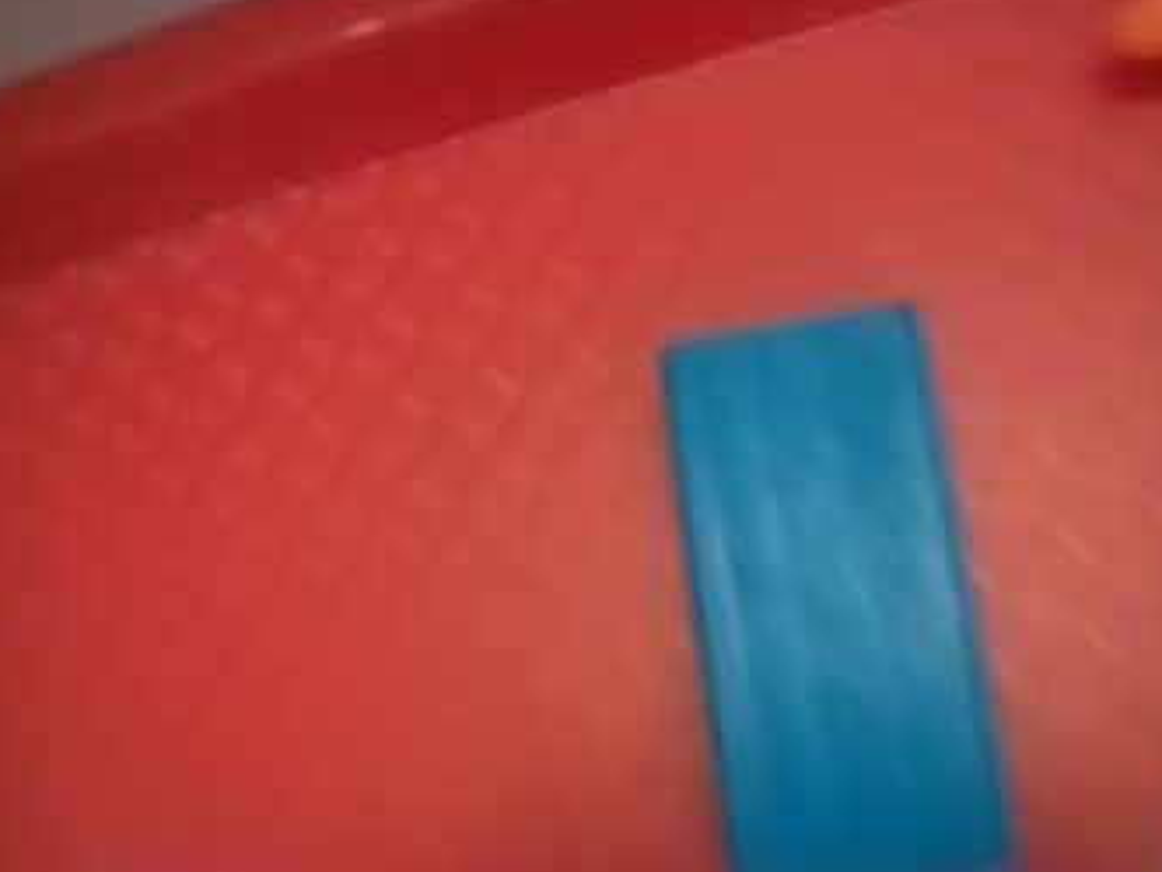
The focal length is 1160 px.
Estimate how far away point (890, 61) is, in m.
0.14
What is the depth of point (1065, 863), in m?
0.12
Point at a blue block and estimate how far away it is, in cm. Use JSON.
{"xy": [862, 782], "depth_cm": 11.6}
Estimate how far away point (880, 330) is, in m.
0.12
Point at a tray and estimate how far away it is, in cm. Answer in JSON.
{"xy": [180, 481], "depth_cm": 14.2}
